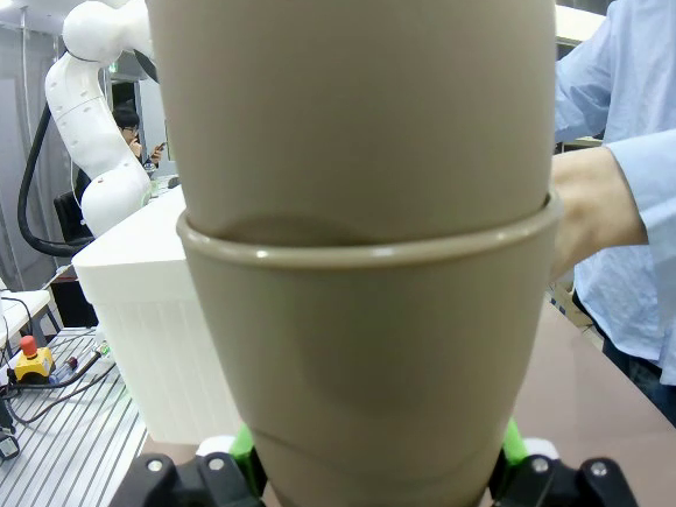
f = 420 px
Operator: Using depth, how far is the spot at <377, 205> from the spot at <180, 445> (cm)? No need to be exact. Number only.
Robot: 45
Operator: From the camera's point of view, which is nearer: the spot at <377, 205> or the spot at <32, 28>?
Robot: spot at <377, 205>
Operator: Is the spot at <650, 357> farther from the camera than the spot at <477, 171>, or is it the other way around?
Robot: spot at <650, 357>
Operator: How far is the spot at <34, 13> from where the picture was taken (cm)? No need to be exact. Number only.
Robot: 278
